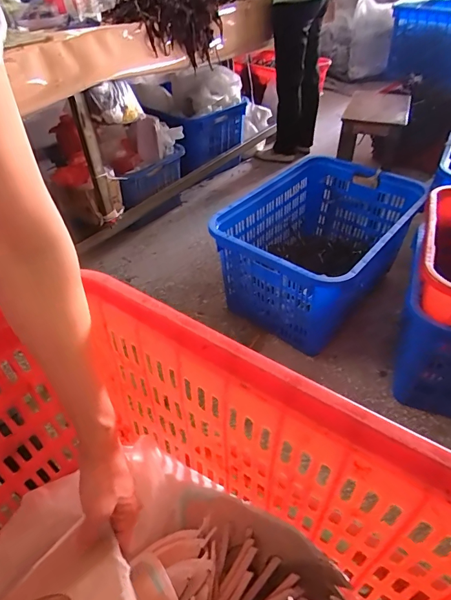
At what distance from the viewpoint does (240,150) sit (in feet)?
7.633

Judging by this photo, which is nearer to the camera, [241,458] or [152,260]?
[241,458]

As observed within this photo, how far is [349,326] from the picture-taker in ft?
4.713

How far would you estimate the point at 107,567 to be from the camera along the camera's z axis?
355 millimetres

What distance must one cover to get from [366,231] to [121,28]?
117.6 centimetres

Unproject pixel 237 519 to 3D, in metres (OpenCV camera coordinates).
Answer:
(0.015, 0.274, 0.473)

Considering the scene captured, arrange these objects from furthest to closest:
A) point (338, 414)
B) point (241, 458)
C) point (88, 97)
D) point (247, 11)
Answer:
point (247, 11) → point (88, 97) → point (241, 458) → point (338, 414)

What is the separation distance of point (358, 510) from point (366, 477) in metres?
0.054

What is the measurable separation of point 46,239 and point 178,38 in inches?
58.42

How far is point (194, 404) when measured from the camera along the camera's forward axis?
0.394 metres

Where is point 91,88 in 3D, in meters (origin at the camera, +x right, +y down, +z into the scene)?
(-0.439, -0.693, 1.243)

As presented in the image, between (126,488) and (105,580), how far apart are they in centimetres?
7.6

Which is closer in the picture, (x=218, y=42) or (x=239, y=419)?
(x=239, y=419)

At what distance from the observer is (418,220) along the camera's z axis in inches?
51.64

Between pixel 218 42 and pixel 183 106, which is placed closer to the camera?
pixel 218 42

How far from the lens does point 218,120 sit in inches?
79.23

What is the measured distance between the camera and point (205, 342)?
33.3cm

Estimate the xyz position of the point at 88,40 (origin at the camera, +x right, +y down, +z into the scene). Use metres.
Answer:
(-0.442, -0.835, 1.222)

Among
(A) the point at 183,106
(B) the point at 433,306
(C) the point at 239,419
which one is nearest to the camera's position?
(C) the point at 239,419

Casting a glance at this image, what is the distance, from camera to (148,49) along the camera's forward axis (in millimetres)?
1391

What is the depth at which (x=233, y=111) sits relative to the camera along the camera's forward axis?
2079 millimetres

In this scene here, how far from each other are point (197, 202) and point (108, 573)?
76.18 inches

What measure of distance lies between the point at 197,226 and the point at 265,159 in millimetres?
826
